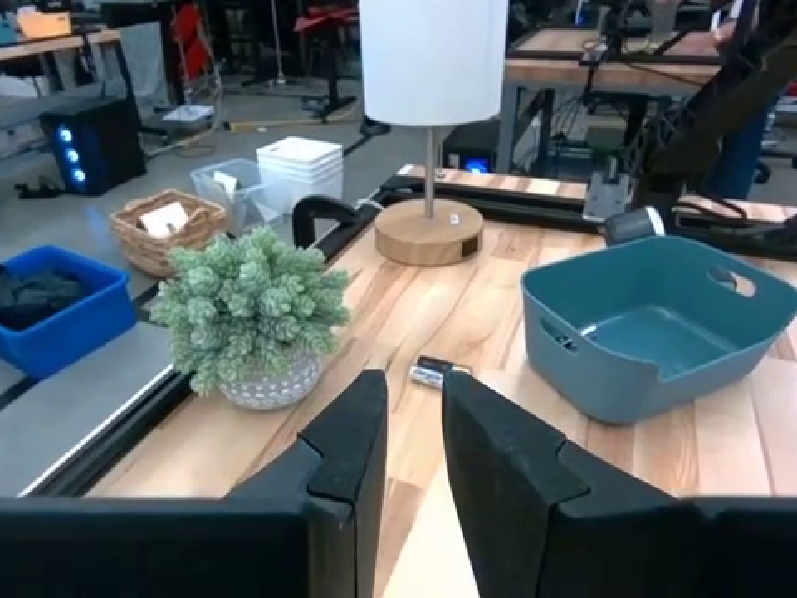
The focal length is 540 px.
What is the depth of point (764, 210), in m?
0.749
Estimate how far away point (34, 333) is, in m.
1.810
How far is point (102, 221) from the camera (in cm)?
301.0
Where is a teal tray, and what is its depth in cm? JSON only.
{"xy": [658, 318], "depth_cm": 53.3}
